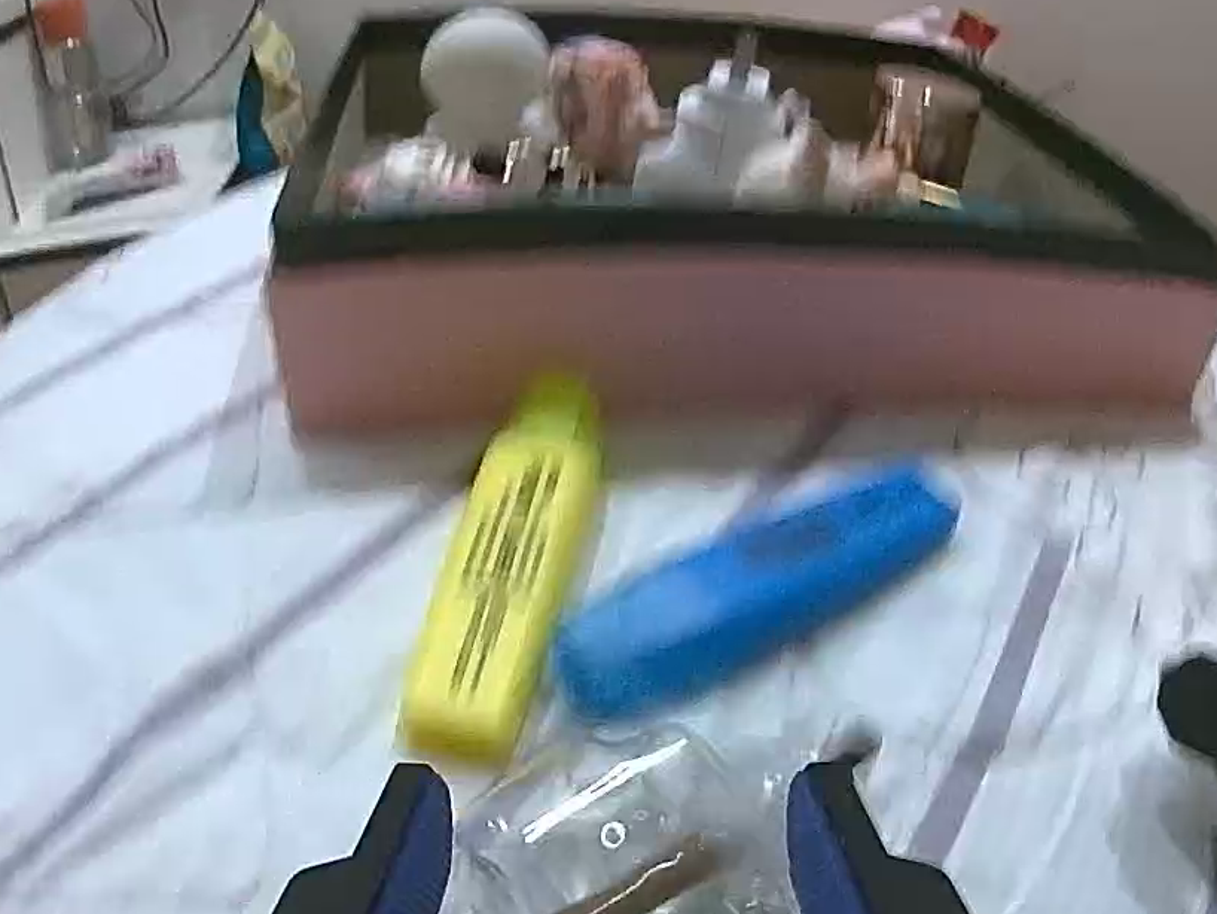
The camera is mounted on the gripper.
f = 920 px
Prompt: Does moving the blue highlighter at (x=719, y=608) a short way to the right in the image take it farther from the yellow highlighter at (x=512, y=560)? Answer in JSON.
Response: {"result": "yes"}

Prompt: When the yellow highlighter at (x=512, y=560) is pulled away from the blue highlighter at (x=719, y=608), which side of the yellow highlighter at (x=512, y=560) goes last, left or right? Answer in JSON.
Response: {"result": "right"}

